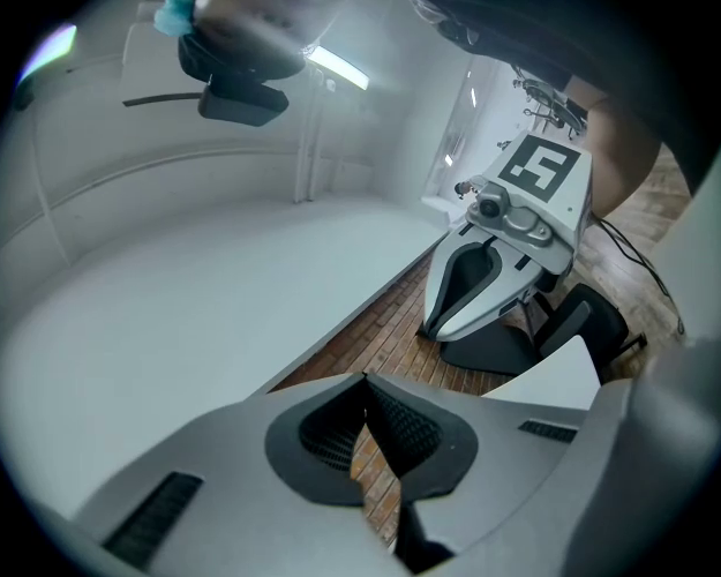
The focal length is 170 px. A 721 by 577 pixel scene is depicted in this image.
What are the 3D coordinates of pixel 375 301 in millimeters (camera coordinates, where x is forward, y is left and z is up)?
(1088, -94, -84)

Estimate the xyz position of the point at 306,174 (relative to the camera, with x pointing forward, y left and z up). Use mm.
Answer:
(1676, 603, 1254)

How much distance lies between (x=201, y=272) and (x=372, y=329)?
3.086ft

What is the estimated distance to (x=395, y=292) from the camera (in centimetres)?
120.9

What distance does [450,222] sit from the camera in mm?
2651

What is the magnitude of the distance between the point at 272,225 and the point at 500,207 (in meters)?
1.425

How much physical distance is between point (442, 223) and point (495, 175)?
2928 millimetres

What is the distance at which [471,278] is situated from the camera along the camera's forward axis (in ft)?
0.497

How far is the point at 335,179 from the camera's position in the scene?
228.1cm

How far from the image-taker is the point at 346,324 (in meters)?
0.826

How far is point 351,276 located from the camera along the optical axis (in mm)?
989

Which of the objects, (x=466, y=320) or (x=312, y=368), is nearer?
(x=466, y=320)

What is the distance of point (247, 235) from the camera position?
1038mm

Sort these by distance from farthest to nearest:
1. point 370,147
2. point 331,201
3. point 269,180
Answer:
point 370,147 > point 331,201 > point 269,180

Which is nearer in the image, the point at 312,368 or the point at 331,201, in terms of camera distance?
the point at 312,368

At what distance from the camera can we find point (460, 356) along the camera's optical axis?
2.358 ft

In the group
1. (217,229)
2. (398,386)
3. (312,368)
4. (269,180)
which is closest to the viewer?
(398,386)

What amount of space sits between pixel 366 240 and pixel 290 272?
73.5 centimetres

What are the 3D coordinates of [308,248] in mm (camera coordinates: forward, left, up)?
(1096, 339, 260)

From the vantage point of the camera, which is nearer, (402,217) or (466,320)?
(466,320)

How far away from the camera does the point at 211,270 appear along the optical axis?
2.412 ft

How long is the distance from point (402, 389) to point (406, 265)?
4.074 feet

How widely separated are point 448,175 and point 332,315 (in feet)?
19.068
